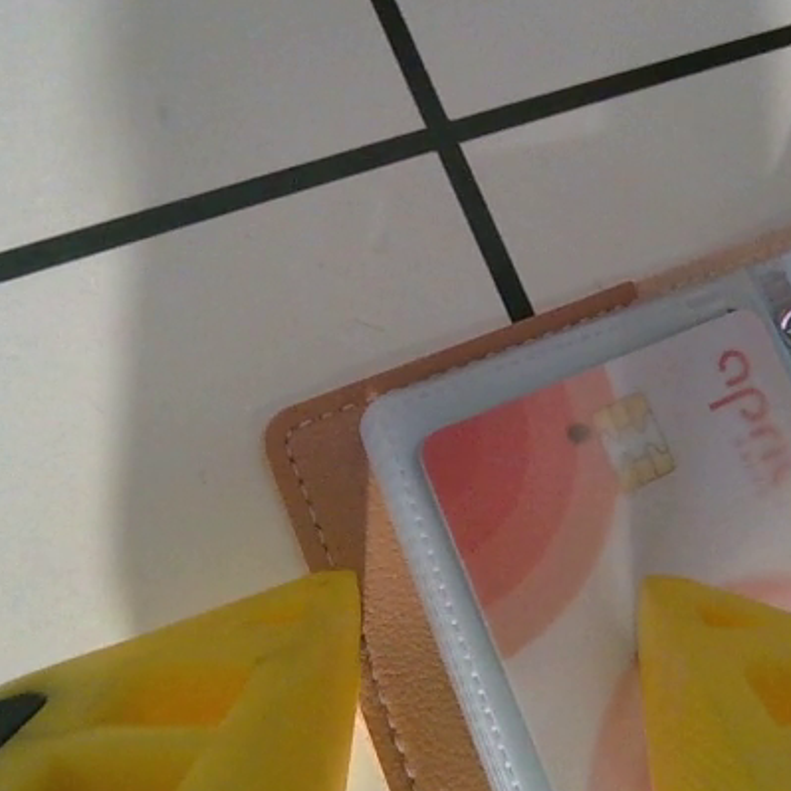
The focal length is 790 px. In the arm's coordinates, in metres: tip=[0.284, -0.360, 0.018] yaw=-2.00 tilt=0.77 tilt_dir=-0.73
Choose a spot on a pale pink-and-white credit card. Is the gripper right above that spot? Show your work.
Pale pink-and-white credit card: pixel (645, 504)
Spot straight below the gripper: (495, 615)
Offset right in the picture ≈ 0.020 m
Offset up in the picture ≈ 0.014 m
Picture right, in the arm's axes = (cos(yaw), sin(yaw)) = (cos(-2.00), sin(-2.00)) = (-0.416, -0.909)
Picture up, in the arm's axes = (-sin(yaw), cos(yaw)) = (0.909, -0.416)
Move = offset right · picture right + offset up · picture up = 0.020 · (-0.416, -0.909) + 0.014 · (0.909, -0.416) = (0.004, -0.024) m
Target = tip + move = (0.284, -0.360) + (0.004, -0.024) = (0.288, -0.384) m
Length of the move = √(0.004² + (-0.024)²) = 0.024 m
Lined up (within 0.02 m)? 0.024 ≥ 0.02, so no
